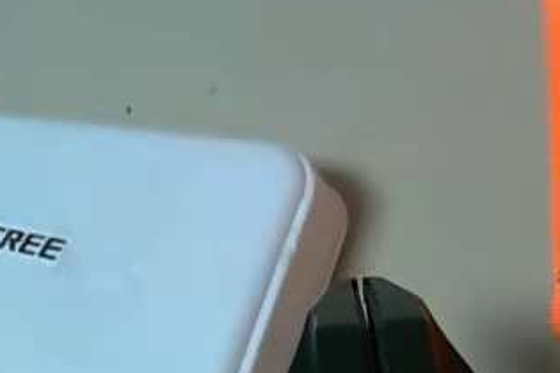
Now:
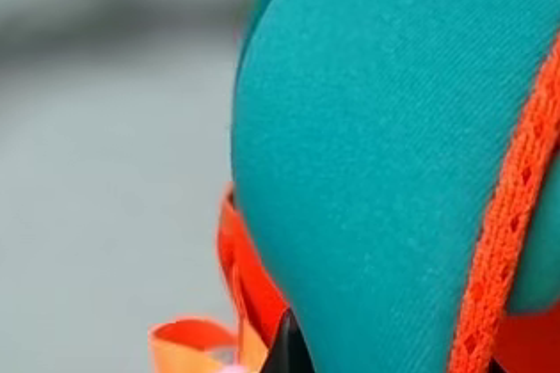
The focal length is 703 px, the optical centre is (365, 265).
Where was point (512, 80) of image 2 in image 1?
out of view
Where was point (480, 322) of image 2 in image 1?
moved
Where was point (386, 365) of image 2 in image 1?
moved
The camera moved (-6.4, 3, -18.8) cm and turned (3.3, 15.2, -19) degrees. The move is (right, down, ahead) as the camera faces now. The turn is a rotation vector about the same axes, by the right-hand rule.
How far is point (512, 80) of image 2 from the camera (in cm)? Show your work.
Match in image 1: out of view, so can't triangulate
Depth ≈ 7.5 cm
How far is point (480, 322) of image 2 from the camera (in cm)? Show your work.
Match in image 1: it moved, so can't triangulate
Depth ≈ 7.6 cm
